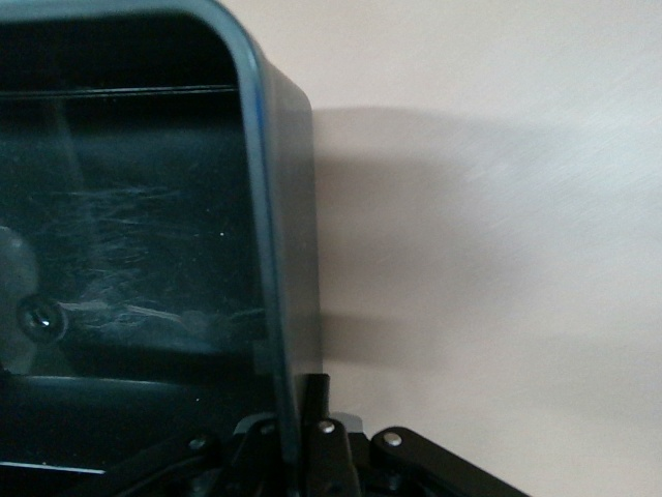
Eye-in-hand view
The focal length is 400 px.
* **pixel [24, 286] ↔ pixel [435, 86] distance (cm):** 24.3
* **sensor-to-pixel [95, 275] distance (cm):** 21.4
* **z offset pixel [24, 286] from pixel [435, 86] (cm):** 3.1
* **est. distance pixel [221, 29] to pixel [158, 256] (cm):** 16.0
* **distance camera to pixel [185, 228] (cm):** 20.1
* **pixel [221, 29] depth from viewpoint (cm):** 6.9
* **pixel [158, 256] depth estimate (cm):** 20.7
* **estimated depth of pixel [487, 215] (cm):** 19.4
